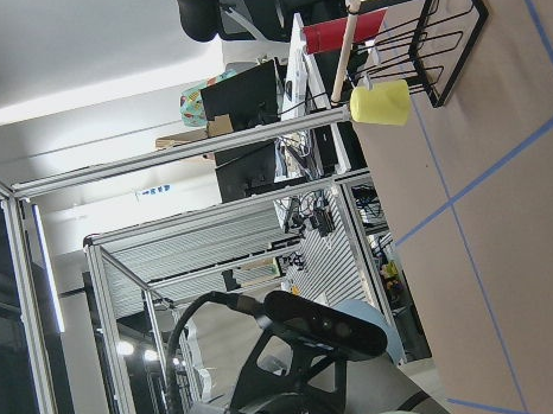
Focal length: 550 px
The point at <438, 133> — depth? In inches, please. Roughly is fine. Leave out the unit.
40
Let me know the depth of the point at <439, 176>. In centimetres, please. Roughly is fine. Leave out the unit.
106
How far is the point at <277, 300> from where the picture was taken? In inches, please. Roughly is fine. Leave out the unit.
14
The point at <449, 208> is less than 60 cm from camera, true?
No.
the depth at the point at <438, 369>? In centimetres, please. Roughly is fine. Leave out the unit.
134
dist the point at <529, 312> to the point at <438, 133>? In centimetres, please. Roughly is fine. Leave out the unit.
36
